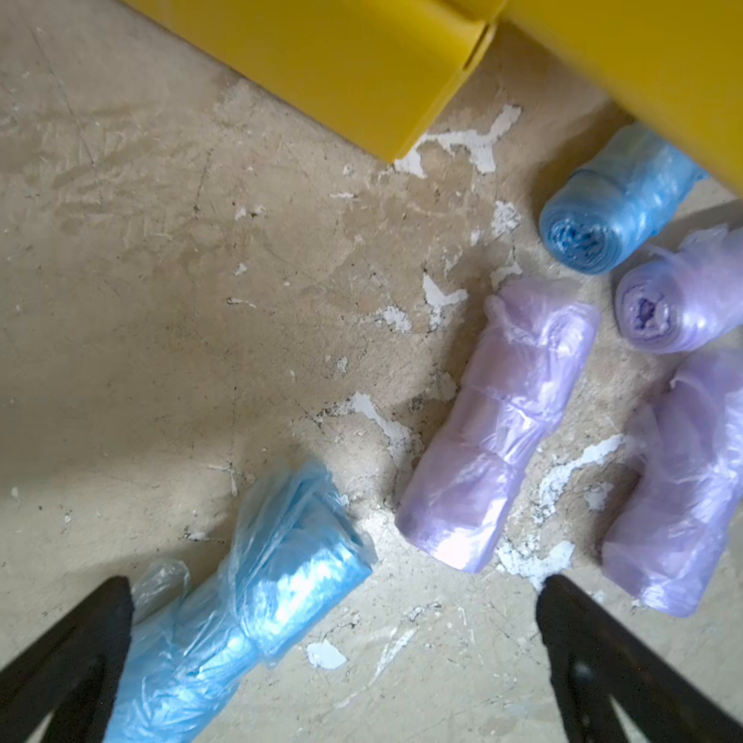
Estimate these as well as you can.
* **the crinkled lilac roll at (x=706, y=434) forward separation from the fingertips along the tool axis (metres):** 0.076
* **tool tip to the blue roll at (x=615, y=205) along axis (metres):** 0.097
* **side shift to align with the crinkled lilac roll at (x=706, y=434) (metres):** 0.148 right
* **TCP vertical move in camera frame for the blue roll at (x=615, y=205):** up
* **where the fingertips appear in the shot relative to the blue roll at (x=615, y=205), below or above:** below
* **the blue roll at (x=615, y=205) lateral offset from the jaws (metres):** 0.099 right
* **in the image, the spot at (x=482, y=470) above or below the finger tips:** above
